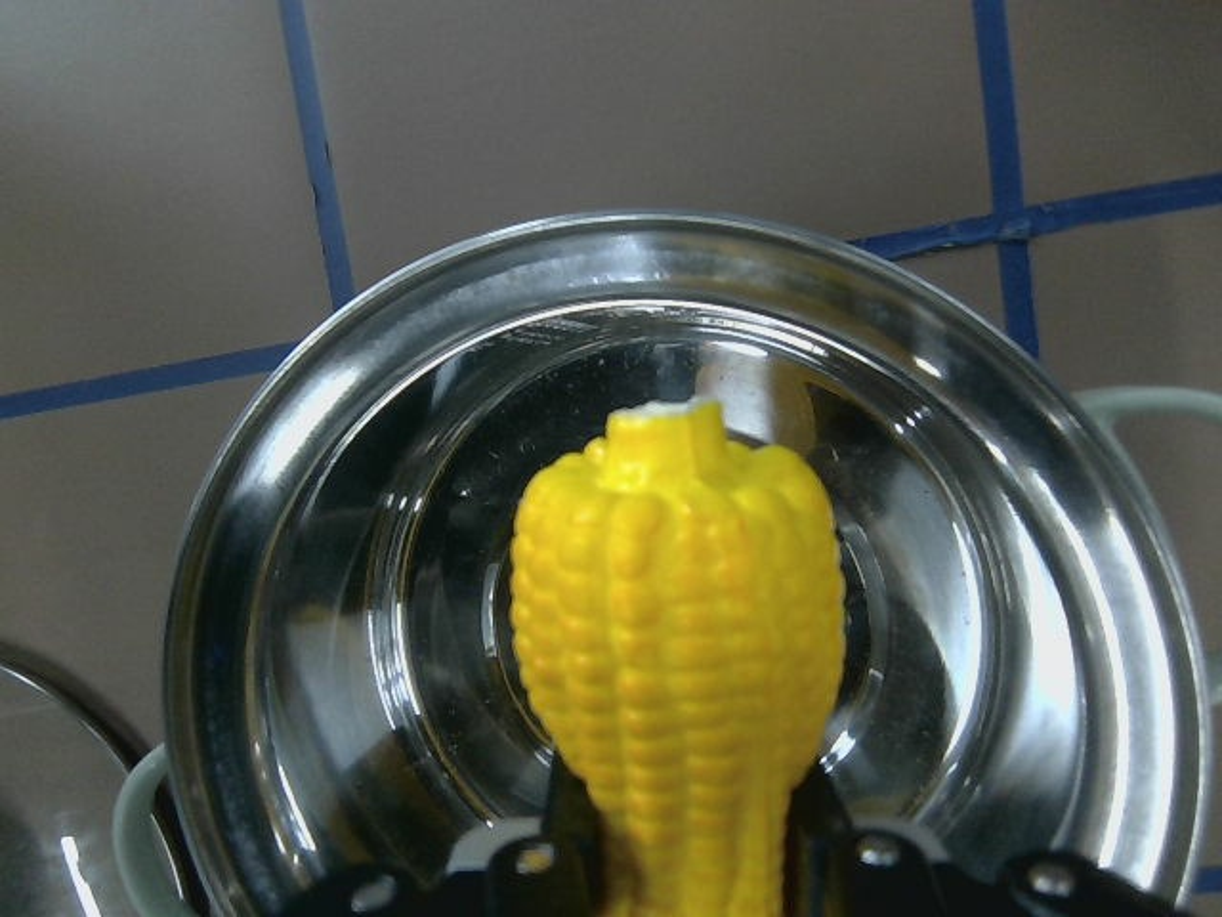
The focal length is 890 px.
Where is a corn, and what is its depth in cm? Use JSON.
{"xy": [676, 612], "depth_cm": 11.4}
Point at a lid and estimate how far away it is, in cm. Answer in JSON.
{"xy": [350, 434], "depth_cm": 22.3}
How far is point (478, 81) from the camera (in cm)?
31.5
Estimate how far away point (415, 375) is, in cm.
21.8
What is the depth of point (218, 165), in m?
0.336
